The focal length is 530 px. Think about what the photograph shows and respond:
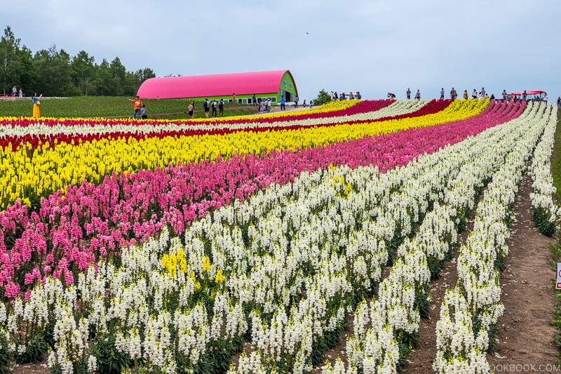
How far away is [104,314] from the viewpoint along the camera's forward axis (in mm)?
6043

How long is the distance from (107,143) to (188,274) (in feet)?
35.6

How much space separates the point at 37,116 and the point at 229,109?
2599 cm

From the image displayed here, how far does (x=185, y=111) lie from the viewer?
161 ft

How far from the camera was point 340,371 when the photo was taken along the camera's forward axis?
485 centimetres

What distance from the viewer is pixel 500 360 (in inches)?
248

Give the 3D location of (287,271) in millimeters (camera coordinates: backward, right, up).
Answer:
(-7559, 96, -1220)

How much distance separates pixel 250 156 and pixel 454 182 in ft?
19.7

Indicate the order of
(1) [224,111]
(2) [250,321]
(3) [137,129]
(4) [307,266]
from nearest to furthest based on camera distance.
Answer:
(2) [250,321] → (4) [307,266] → (3) [137,129] → (1) [224,111]

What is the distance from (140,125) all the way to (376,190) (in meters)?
16.3

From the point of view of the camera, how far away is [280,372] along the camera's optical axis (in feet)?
17.7

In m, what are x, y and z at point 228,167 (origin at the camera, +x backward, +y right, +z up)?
(-14.24, -1.42, 0.53)

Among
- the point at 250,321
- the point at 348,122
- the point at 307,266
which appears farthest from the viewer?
the point at 348,122

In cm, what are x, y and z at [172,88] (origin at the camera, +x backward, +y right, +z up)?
(-7731, -1593, 1454)

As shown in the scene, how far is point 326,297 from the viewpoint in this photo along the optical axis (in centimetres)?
672

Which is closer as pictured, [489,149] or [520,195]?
[520,195]

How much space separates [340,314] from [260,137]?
604 inches

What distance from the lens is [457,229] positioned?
36.7 feet

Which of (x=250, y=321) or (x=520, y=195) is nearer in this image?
(x=250, y=321)

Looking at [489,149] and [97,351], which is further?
[489,149]

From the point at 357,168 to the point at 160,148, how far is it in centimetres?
633

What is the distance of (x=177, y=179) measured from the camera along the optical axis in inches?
490

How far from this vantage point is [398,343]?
6137 mm
